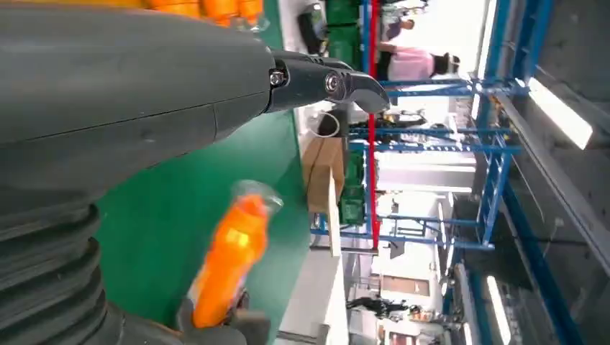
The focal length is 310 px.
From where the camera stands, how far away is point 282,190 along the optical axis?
2.924 ft

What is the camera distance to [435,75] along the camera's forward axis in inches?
101.78

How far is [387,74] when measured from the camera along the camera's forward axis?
103.84 inches
